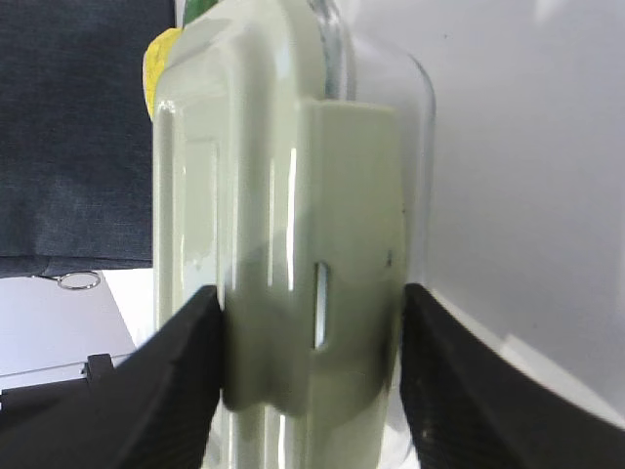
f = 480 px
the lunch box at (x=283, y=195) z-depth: 91 mm
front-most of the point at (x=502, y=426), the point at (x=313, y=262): The point at (x=502, y=426)
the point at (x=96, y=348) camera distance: 1627 mm
